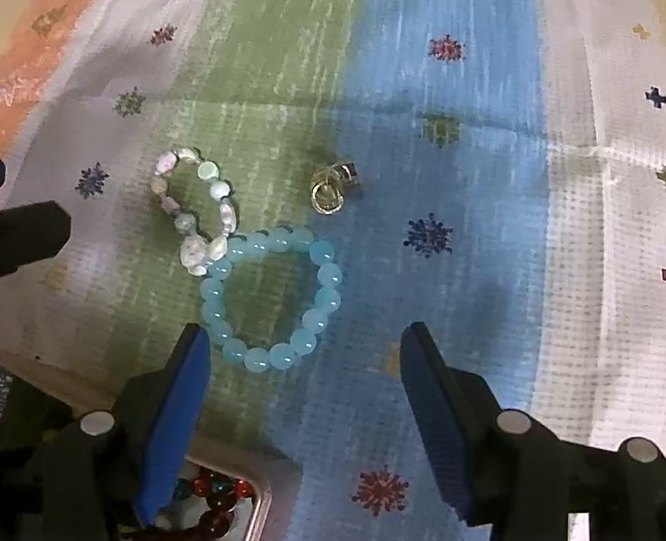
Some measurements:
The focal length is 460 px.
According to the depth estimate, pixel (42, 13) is thirty centimetres from the camera.
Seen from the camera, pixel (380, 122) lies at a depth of twenty-three centimetres.
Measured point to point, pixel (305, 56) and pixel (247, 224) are eleven centimetres apart.
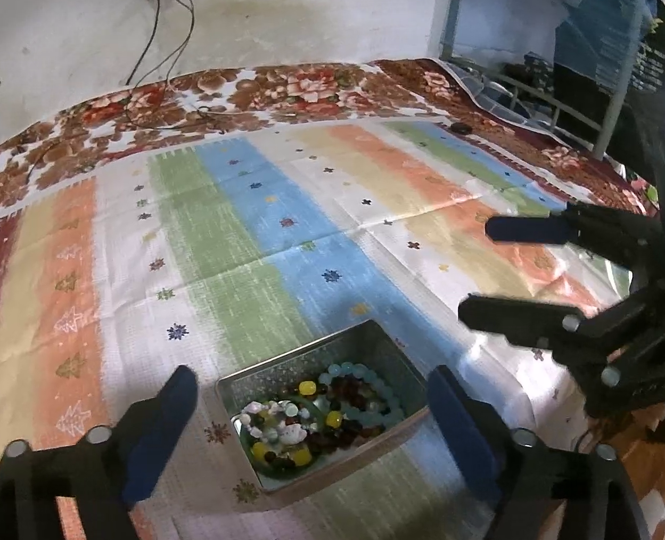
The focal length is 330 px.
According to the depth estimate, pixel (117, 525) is four centimetres from the camera.
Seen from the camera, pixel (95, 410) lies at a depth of twenty-two centimetres.
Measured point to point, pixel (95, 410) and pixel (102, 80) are one hundred three centimetres apart.
